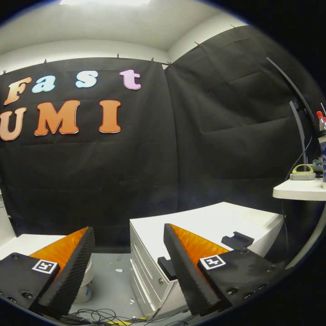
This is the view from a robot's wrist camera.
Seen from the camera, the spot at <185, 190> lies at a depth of 128.8 cm.
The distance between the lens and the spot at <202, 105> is 113.3 cm.
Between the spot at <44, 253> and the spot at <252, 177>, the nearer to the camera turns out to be the spot at <44, 253>.
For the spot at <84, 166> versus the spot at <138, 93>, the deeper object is the spot at <138, 93>.
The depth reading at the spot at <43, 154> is 90.8 cm.
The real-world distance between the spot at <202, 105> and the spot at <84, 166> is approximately 111.9 cm.
